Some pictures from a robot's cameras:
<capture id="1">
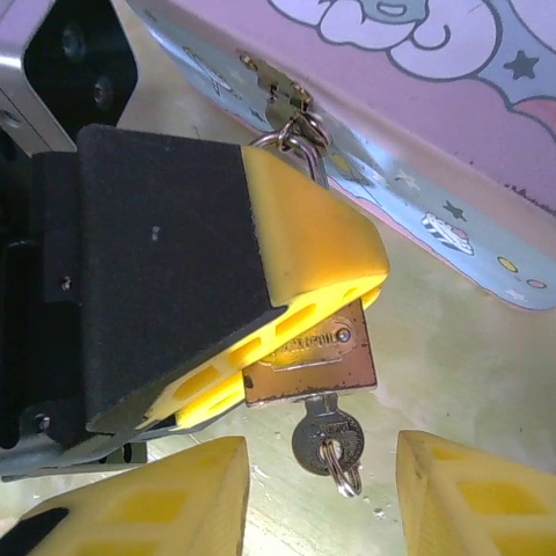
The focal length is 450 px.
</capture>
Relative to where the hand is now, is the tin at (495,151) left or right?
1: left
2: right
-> 2
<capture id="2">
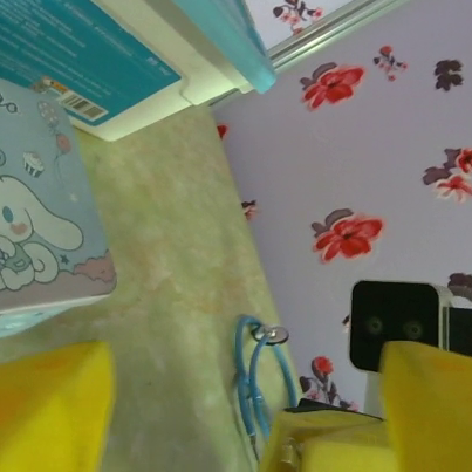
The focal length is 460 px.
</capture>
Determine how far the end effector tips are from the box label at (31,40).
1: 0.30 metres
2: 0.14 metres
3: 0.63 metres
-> 1
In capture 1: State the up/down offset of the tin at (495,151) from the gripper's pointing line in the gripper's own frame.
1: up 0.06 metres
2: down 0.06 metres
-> 1
